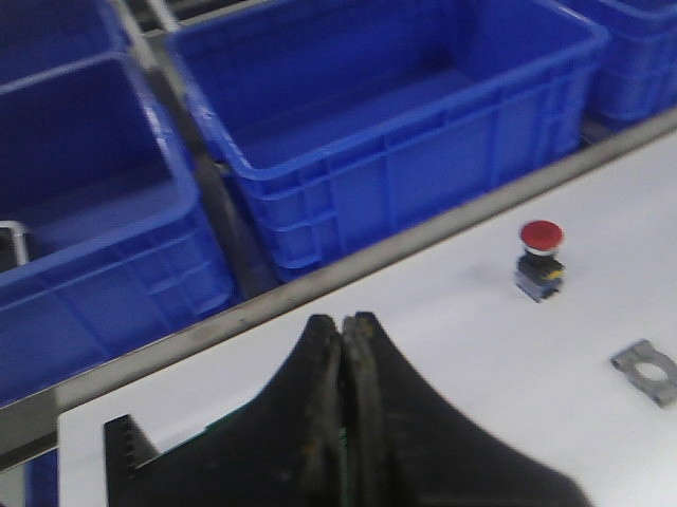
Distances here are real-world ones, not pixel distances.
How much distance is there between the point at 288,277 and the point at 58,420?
26.6cm

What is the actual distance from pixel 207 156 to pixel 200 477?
71.2 cm

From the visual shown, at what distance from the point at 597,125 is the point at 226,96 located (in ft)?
1.635

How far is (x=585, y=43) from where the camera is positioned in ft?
1.784

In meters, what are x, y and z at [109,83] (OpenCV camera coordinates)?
(-0.287, -0.183, 0.653)

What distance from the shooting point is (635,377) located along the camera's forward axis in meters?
0.437

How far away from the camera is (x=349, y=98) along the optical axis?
2.630 feet

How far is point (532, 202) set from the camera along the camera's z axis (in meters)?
0.647

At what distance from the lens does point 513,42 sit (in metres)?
0.688

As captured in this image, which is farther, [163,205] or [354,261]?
[163,205]

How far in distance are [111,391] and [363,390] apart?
524 millimetres

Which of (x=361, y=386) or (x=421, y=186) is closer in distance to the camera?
(x=361, y=386)

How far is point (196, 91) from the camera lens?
1.856ft

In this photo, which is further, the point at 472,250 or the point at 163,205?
the point at 163,205

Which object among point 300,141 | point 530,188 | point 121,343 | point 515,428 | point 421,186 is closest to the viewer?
point 515,428

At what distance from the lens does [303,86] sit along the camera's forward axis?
77.0cm

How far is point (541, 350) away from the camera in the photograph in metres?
0.485

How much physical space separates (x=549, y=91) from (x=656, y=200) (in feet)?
0.624

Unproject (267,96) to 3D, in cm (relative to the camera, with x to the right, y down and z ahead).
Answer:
(-10.5, -19.4, 75.4)

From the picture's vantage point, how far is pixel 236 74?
2.345 ft

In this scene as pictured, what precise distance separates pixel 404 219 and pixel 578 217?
0.206m

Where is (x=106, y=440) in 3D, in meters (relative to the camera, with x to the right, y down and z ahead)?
(-0.170, 0.154, 0.381)

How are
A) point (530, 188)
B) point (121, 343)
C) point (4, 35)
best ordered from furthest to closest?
point (4, 35) → point (530, 188) → point (121, 343)
